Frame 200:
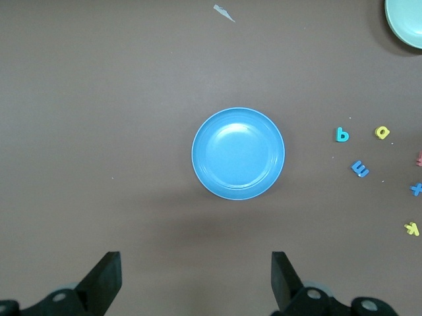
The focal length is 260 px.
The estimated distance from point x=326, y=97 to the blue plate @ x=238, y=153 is 22.6 centimeters.
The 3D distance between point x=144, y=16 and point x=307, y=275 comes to 68.3 centimeters.
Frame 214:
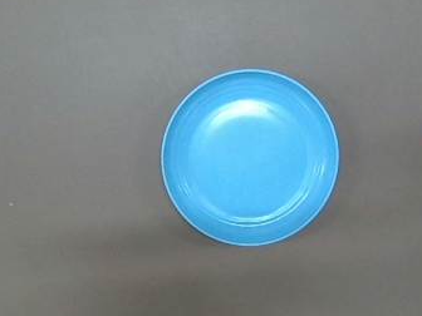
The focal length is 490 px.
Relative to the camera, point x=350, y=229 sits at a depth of 57.7 centimeters.
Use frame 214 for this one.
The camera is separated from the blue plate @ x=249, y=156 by 55.8 centimeters.
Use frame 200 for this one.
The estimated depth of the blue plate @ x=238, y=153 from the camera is 55.7 centimeters.
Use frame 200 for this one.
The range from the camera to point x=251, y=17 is 52.9 centimeters.
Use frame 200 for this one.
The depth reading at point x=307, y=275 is 60.0 centimeters.
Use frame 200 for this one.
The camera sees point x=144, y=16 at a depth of 52.8 centimeters.
